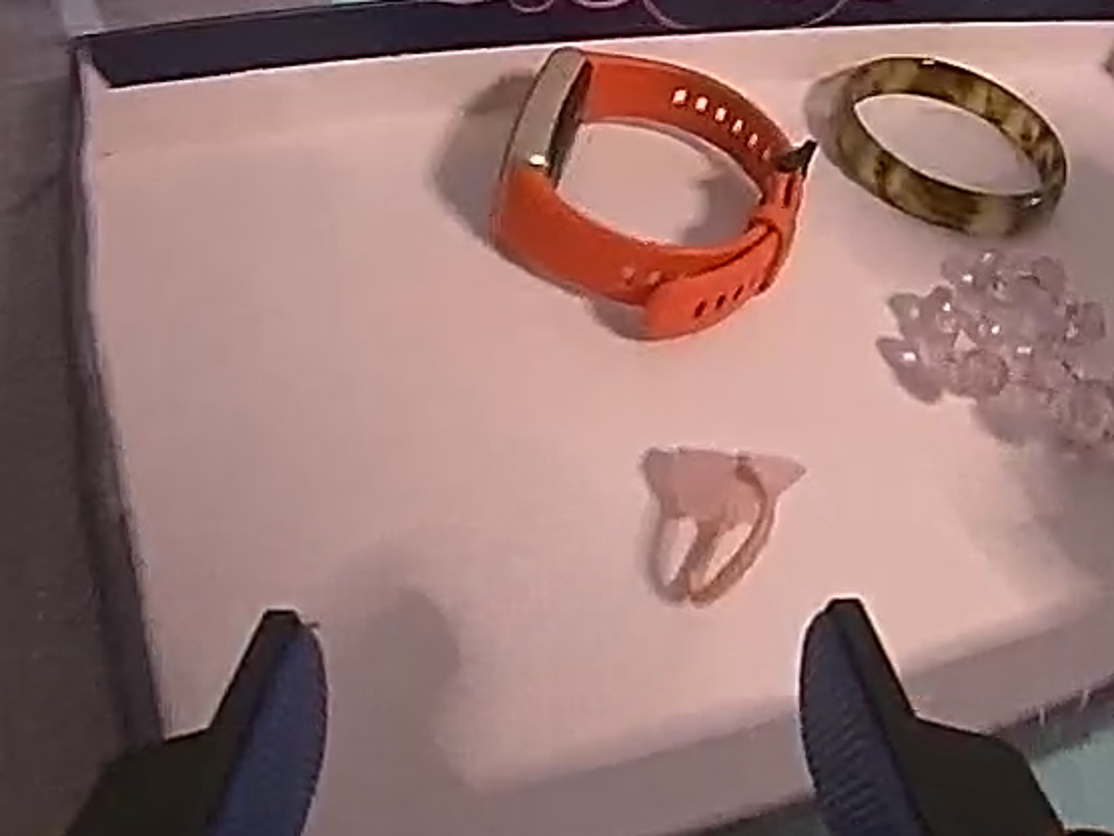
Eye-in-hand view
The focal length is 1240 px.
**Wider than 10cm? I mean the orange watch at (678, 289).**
no

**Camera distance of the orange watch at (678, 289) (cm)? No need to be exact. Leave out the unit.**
23

